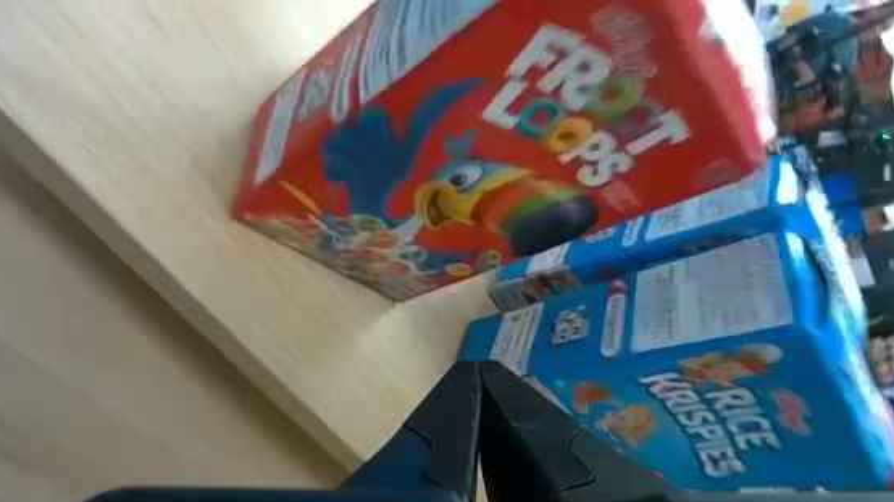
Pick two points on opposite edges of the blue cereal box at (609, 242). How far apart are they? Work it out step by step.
Actual span ≈ 12.1 cm
Edges: (497, 276), (800, 185)
Span in the image = √((800 - 497)² + (276 - 185)²) = 316 px
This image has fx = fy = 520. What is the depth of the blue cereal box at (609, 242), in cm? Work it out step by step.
Distance = focal length × actual span / span in the image = 520 × 12.1 / 316 = 19.9 cm
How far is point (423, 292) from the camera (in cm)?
19.2
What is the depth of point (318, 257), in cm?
17.3
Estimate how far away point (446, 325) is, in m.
0.218
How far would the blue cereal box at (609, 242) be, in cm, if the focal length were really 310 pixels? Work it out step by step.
Distance = focal length × actual span / span in the image = 310 × 12.1 / 316 = 11.9 cm
